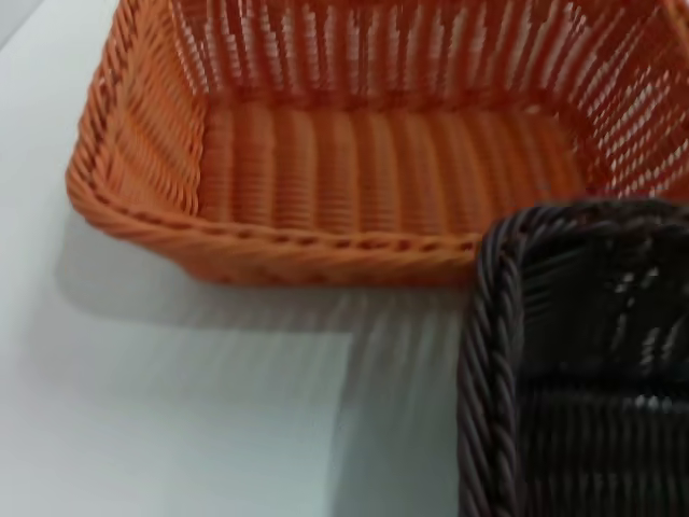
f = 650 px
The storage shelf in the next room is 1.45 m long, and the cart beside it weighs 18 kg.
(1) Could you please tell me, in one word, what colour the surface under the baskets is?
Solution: White
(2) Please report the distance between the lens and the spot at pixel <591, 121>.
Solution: Approximately 40.1 centimetres
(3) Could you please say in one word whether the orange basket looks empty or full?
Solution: Empty
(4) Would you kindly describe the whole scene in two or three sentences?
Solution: An orange woven basket sits on a white surface, with nothing visible inside it. Part of a very dark woven basket is in the lower right, overlapping the front edge of the orange one. Soft shadows fall on the surface, and the picture is slightly blurry.
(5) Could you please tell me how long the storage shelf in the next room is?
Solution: 1.45 m
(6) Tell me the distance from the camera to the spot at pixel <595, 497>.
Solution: Approximately 28.2 centimetres
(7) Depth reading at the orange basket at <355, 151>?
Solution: Approximately 39.6 centimetres
